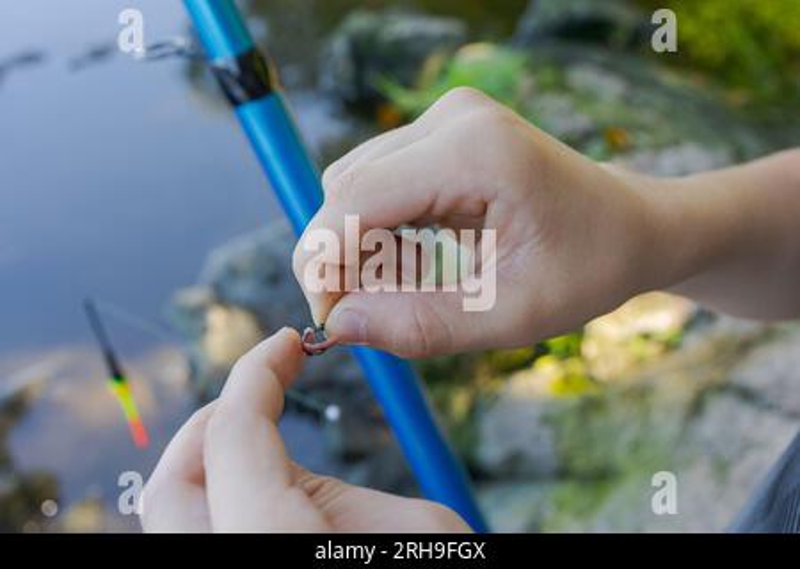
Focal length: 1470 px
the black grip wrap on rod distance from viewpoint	530mm
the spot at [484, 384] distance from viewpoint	805mm
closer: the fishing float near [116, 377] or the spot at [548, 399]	the fishing float near [116, 377]
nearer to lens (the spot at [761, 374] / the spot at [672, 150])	the spot at [761, 374]
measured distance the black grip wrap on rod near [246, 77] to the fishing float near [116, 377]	157mm
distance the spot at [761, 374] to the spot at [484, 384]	154mm
